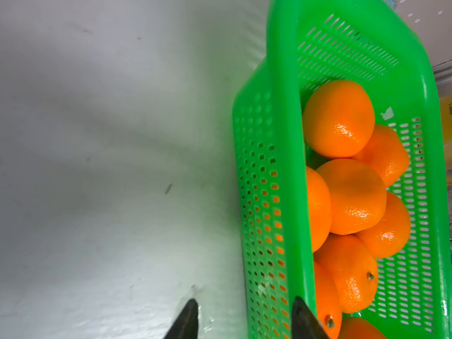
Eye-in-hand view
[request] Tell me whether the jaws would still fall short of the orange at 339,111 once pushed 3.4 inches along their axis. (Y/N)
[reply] Y.
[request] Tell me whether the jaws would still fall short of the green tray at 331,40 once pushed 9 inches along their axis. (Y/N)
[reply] N.
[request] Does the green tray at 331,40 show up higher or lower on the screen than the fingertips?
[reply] Higher.
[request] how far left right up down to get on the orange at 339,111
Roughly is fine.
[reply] Right: 3 inches and up: 2 inches.
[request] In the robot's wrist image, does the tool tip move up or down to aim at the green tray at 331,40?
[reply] Up.
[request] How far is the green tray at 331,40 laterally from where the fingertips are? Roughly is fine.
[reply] Right: 3 inches.
